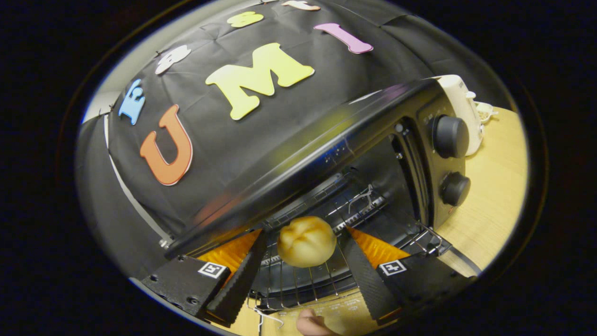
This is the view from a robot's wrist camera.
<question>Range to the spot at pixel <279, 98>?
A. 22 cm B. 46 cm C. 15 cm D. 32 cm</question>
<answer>B. 46 cm</answer>
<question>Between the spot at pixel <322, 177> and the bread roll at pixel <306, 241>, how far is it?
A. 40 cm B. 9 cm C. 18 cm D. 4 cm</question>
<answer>B. 9 cm</answer>
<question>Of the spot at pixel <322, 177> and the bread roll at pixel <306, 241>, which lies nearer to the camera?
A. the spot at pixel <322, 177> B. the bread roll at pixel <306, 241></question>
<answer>A. the spot at pixel <322, 177></answer>
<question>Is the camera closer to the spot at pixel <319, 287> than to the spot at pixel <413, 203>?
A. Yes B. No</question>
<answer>B. No</answer>
